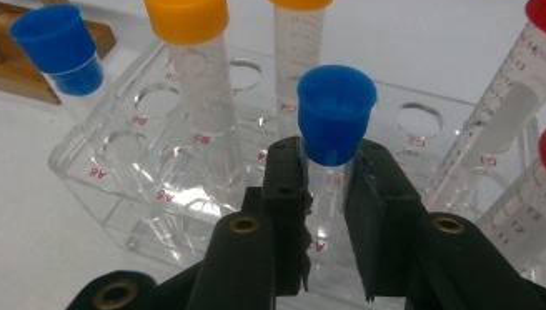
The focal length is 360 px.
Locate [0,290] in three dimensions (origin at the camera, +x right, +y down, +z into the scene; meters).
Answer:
(-0.121, 0.061, 0.167)

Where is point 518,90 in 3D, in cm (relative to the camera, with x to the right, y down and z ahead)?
(7.3, -1.9, 10.3)

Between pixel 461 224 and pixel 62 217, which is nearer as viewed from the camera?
pixel 461 224

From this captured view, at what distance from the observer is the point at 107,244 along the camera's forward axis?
0.587ft

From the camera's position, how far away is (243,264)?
0.060m

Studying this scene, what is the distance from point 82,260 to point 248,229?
0.450 ft

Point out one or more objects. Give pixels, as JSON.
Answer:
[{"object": "blue-capped clear tube", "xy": [335, 117]}, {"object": "clear plastic tube rack", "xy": [187, 167]}]

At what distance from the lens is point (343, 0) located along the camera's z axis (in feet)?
0.992

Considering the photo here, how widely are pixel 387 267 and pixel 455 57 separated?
23.2cm

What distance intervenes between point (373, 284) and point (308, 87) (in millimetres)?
46

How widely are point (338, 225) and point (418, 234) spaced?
0.077 feet

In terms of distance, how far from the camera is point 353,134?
0.207 ft

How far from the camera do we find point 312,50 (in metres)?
0.120

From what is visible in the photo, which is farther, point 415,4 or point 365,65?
point 415,4

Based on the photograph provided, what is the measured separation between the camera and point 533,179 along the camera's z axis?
7.2 cm

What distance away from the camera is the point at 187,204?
11.6 centimetres

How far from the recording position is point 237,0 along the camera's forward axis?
30.3 cm

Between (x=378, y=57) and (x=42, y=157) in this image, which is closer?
(x=42, y=157)
